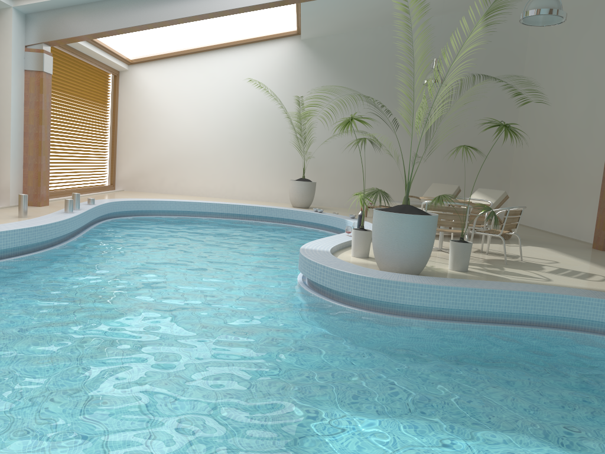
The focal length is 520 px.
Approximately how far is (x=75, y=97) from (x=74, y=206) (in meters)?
4.48

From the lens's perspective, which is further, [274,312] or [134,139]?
[134,139]

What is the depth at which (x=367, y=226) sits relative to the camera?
900 cm

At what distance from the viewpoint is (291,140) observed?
13.5 meters

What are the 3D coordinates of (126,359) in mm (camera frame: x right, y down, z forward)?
(-1108, 830, 3293)

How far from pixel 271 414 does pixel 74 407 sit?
0.99 m

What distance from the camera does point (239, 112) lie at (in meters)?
13.4

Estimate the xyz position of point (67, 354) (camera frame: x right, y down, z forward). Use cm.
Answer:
(-148, 80, 329)

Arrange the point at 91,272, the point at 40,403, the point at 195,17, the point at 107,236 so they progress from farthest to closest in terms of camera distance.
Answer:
1. the point at 195,17
2. the point at 107,236
3. the point at 91,272
4. the point at 40,403

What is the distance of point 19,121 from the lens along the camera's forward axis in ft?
27.5

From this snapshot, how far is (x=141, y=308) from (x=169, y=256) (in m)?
2.39

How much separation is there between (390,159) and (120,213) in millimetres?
6881

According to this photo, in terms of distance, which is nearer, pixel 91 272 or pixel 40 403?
pixel 40 403

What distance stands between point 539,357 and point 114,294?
3.60 m

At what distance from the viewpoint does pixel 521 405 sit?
308 centimetres

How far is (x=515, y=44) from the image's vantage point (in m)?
13.2

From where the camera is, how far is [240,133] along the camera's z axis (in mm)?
13456

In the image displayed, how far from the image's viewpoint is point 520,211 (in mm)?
6866

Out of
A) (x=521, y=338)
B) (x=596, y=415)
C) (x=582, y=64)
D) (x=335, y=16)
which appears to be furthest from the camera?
(x=335, y=16)

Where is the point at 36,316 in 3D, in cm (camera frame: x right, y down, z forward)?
(-201, 68, 397)

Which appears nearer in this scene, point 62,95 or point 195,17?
point 195,17

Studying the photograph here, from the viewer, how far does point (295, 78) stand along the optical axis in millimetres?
13294

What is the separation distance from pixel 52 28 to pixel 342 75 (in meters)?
7.07
